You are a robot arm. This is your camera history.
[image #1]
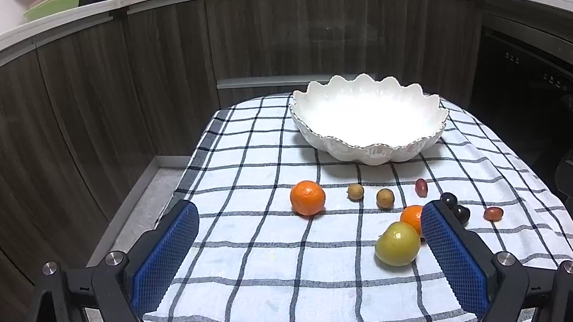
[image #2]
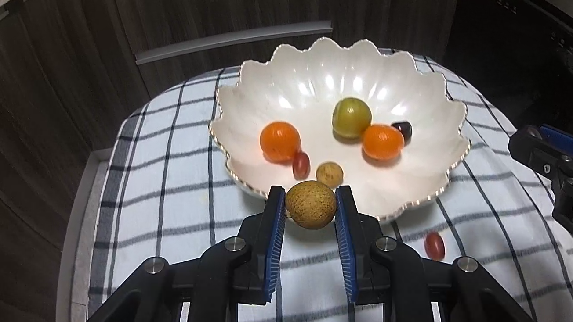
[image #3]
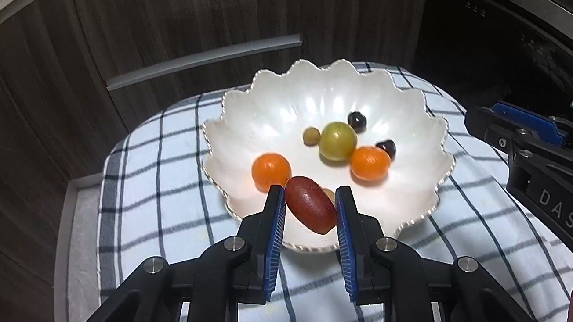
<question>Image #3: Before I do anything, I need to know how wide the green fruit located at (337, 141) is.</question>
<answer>Around 4.4 centimetres.</answer>
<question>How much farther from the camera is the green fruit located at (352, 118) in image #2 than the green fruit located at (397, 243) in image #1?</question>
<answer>6.3 centimetres.</answer>
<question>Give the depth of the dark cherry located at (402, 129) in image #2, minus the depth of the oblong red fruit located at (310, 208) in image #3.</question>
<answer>19.3 centimetres.</answer>
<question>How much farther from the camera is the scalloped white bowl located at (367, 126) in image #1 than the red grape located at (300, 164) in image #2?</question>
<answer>24.3 centimetres.</answer>
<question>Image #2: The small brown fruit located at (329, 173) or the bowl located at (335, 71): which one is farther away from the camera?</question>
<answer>The bowl.</answer>
